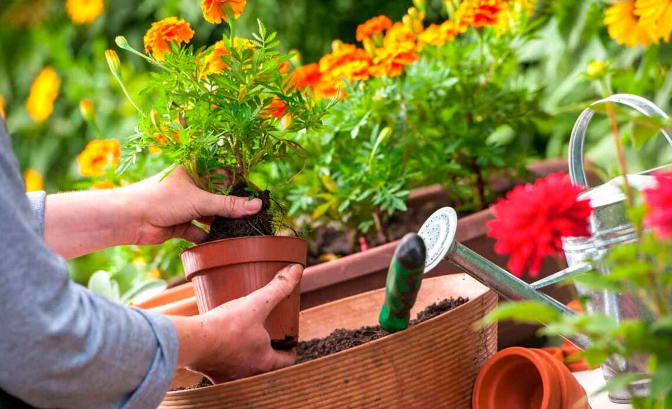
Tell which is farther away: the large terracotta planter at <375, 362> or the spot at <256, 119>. spot at <256, 119>
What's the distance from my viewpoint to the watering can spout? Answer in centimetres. 117.1
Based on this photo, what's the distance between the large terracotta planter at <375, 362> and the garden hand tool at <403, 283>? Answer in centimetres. 9.5
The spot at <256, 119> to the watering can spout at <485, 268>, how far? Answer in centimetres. 32.1
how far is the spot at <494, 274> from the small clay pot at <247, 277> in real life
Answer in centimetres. 27.9
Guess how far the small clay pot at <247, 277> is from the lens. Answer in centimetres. 128.8
